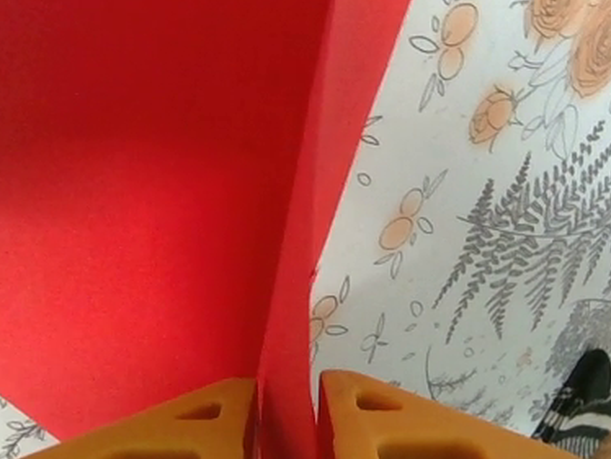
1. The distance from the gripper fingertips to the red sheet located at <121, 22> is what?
approx 0.06 m
